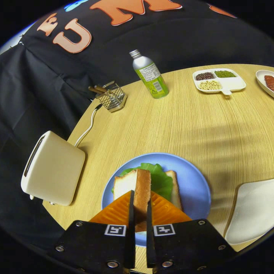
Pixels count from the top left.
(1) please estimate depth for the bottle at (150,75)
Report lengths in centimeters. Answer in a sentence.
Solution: The distance between the lens and the bottle at (150,75) is 31.7 centimeters.
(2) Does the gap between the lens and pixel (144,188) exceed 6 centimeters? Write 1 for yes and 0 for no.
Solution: 1
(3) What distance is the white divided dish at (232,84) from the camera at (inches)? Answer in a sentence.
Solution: In camera coordinates, the white divided dish at (232,84) has a depth of 9.5 inches.
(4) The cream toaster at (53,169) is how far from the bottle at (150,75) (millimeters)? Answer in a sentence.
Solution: As the crow flies, the bottle at (150,75) to the cream toaster at (53,169) is 402 millimeters.
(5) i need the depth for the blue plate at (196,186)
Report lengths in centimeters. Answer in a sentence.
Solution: The blue plate at (196,186) appears at a camera distance of 16.4 centimeters.
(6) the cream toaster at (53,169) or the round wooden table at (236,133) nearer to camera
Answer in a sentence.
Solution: Between the cream toaster at (53,169) and the round wooden table at (236,133), the one that comes first in depth is the round wooden table.
